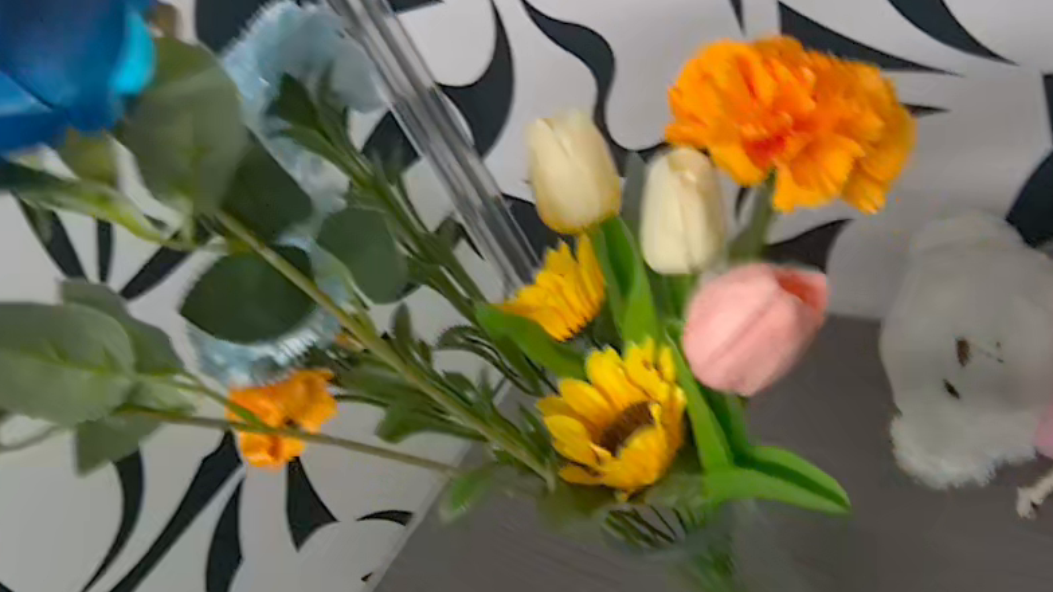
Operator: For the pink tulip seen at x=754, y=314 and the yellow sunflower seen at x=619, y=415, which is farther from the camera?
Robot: the yellow sunflower
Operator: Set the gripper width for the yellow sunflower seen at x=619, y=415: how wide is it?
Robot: 0.055 m
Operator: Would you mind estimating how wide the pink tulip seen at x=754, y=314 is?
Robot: 0.039 m
